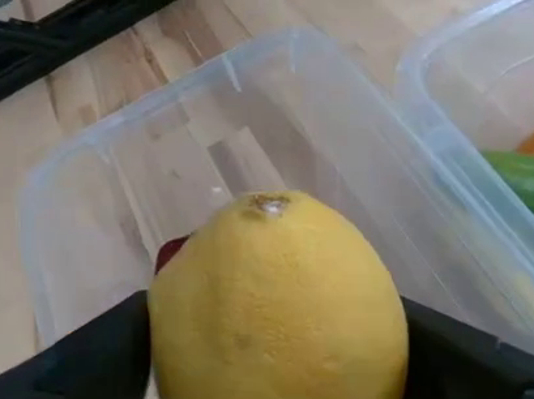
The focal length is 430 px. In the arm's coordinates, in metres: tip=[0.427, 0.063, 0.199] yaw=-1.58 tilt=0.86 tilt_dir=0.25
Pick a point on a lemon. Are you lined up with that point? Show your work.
Lemon: at (274, 352)
Where the gripper would land if it went straight down: (272, 308)
Offset right in the image ~ 0.006 m
Offset up in the image ~ -0.017 m
Image right, in the arm's axes = (cos(yaw), sin(yaw)) = (cos(-1.58), sin(-1.58)) = (-0.009, -1.000)
Image up, in the arm's axes = (-sin(yaw), cos(yaw)) = (1.000, -0.009)
Move = offset right * image right + offset up * image up = 0.006 * (-0.009, -1.000) + (-0.017) * (1.000, -0.009) = (-0.017, -0.006) m
New position = tip + move = (0.427, 0.063) + (-0.017, -0.006) = (0.410, 0.057) m
Distance to move = sqrt((-0.017)**2 + (-0.006)**2) = 0.018 m
Lined up (within 0.02 m)? 0.018 < 0.02, so yes
